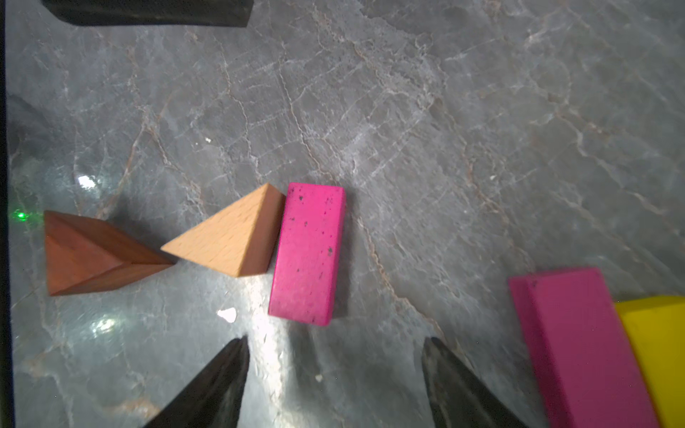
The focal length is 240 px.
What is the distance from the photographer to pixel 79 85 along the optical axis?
17.4 centimetres

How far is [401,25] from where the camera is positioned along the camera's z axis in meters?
0.145

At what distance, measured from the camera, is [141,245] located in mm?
139

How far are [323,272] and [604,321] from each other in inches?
4.43

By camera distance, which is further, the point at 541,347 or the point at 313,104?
the point at 313,104

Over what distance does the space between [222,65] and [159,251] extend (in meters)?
0.117

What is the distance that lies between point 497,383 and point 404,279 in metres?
0.055

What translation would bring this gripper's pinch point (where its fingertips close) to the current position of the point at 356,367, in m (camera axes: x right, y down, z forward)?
(0.009, 0.018, 0.019)

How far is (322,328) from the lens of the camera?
0.393 ft

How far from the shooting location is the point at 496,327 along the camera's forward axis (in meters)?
0.109

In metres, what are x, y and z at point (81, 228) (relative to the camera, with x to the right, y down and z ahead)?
(-0.128, 0.007, 0.121)

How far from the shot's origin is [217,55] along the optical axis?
0.528 ft

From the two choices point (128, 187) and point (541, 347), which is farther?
point (128, 187)

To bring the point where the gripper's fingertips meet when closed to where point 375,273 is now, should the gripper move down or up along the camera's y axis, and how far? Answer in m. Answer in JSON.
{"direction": "up", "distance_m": 0.022}

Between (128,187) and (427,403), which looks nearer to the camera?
(427,403)

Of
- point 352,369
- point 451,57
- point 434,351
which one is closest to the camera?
point 434,351

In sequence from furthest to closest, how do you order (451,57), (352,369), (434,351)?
(451,57), (352,369), (434,351)

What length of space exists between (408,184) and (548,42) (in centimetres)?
10.5

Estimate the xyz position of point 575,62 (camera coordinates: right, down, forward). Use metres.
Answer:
(0.126, -0.074, 0.126)

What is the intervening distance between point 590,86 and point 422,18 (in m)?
0.095

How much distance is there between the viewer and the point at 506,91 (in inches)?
5.04

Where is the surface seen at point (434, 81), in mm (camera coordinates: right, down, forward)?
(56, -69, 135)

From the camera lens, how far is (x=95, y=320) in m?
0.138

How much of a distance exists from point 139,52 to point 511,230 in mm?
259

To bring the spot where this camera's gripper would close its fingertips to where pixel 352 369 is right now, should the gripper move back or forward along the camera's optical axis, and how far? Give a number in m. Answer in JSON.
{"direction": "forward", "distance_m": 0.019}

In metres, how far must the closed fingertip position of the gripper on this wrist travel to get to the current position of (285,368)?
0.040

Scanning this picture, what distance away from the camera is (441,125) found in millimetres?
130
